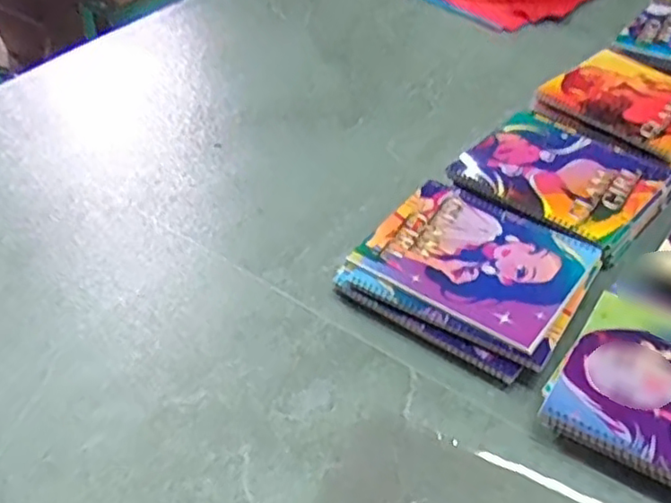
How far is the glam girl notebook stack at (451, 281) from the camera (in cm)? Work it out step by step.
Opposite edges: (379, 223), (567, 325)
Physical span ≈ 20.6 cm
Apparent span = √((567 − 379)² + (325 − 223)²) = 214 px
Focal length ≈ 660 px
Depth = focal length × physical span / apparent span = 660 × 20.6 / 214 = 63.5 cm
